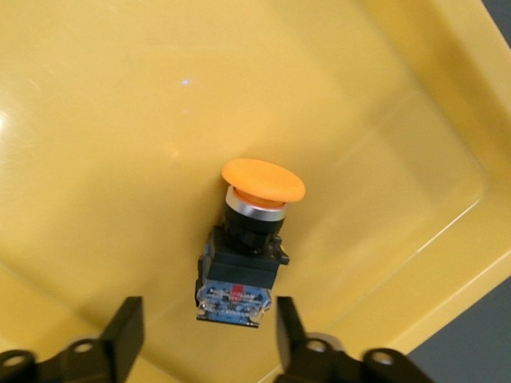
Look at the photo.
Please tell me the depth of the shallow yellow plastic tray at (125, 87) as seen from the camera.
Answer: 15.9 centimetres
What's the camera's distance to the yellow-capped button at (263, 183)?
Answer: 14.7 centimetres
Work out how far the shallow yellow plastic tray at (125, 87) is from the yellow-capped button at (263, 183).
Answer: 7.7 centimetres
